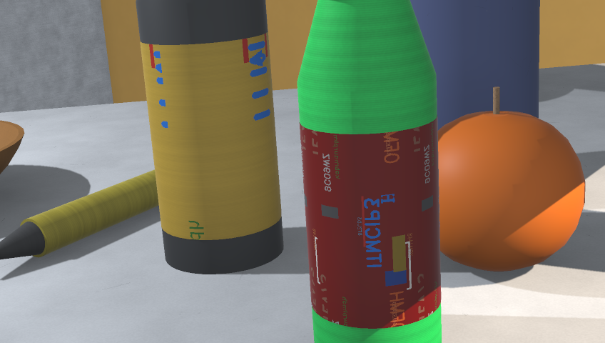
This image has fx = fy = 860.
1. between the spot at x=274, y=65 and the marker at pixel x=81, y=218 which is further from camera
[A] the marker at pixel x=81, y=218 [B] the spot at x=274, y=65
[B] the spot at x=274, y=65
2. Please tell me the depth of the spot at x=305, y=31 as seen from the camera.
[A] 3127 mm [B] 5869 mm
[A] 3127 mm
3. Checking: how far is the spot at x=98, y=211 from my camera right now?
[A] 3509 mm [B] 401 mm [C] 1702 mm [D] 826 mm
[B] 401 mm
